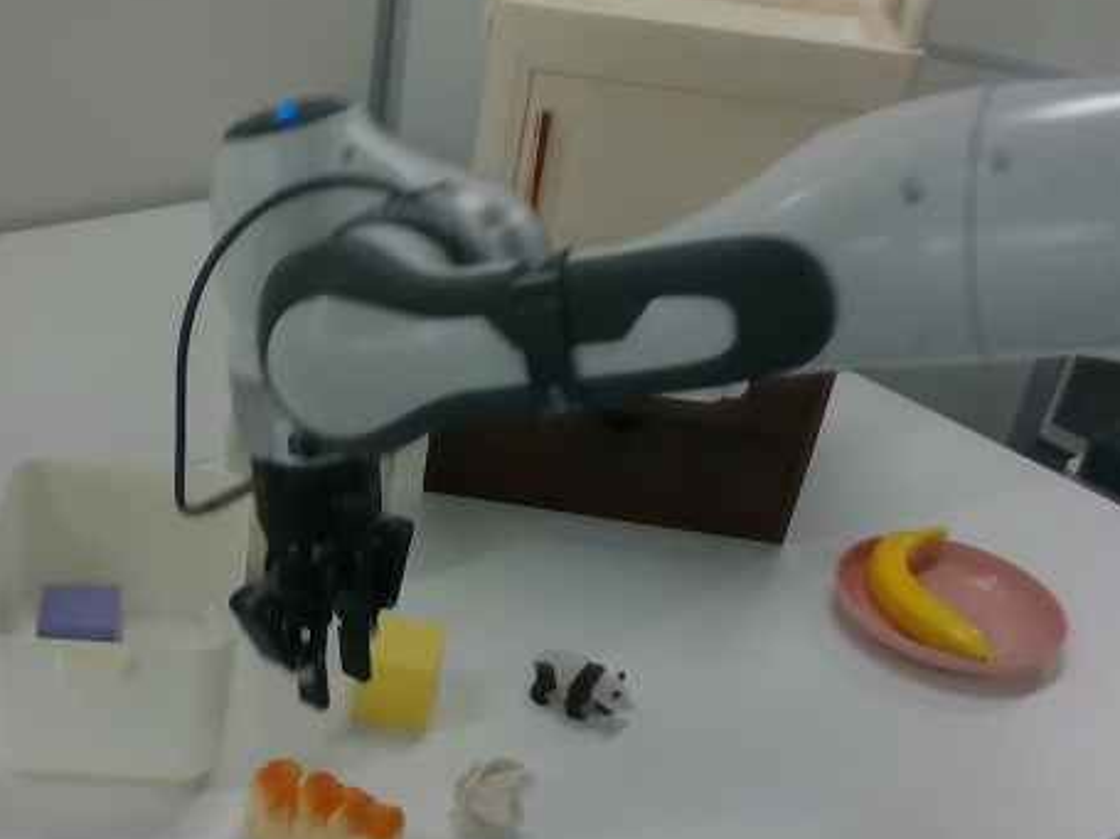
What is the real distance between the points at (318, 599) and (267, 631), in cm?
3.9
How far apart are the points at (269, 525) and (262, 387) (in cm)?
9.4
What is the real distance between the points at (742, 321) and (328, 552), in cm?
34.3
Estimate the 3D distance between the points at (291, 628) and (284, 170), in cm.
29.0
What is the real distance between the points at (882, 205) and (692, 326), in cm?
8.5
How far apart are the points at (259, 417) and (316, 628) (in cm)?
14.5
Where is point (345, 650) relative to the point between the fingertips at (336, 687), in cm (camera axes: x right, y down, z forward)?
0.6, -2.3, 0.6
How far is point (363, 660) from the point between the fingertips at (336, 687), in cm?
2.5
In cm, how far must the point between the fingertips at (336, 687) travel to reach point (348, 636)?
3.4
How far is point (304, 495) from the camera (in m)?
0.84
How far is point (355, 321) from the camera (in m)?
0.66
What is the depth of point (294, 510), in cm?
84.5
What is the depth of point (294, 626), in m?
0.91
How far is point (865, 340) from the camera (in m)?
0.61
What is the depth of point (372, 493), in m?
0.86
